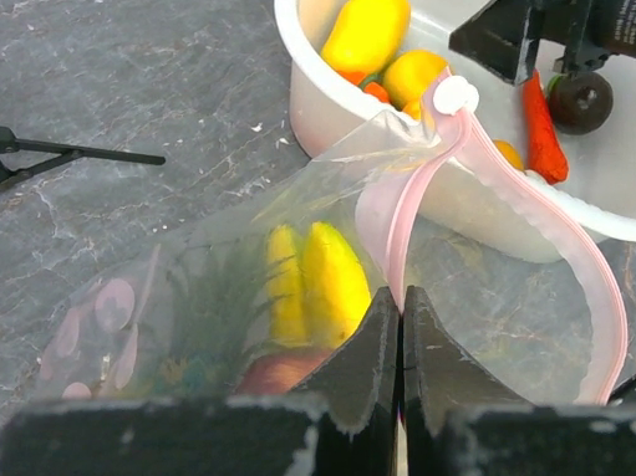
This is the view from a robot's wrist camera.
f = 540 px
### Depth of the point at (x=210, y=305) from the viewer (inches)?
Approximately 15.2in

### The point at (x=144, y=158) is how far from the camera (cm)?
Approximately 45.1cm

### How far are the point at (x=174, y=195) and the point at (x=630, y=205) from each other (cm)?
Approximately 37.5cm

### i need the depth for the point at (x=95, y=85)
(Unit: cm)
Approximately 47.4cm

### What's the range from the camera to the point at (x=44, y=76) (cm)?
Approximately 47.0cm

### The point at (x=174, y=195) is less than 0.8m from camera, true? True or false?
True

